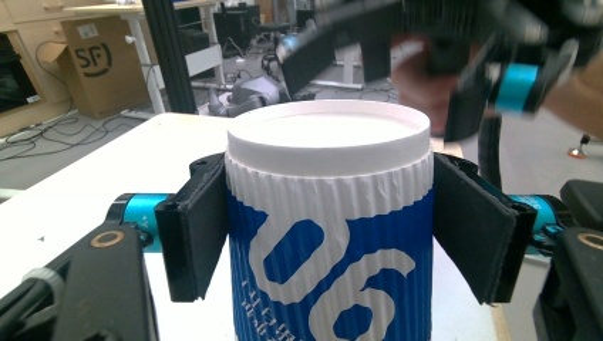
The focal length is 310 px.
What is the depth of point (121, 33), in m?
2.21
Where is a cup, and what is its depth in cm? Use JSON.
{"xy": [327, 213], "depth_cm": 7.1}
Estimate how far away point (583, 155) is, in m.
1.74
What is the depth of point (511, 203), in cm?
6.9
